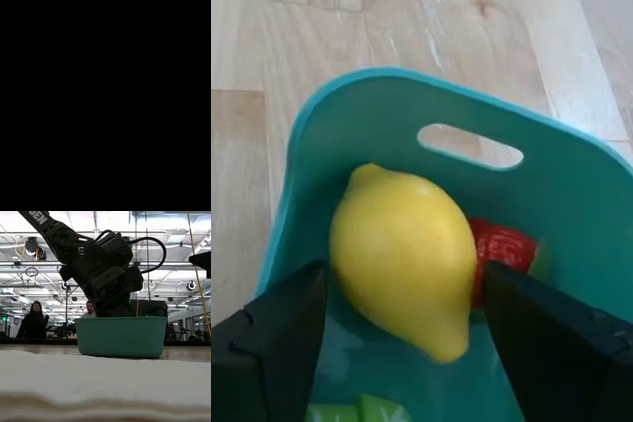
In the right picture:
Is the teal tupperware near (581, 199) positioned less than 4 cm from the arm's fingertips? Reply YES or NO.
NO.

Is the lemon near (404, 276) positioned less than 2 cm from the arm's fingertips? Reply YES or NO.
YES.

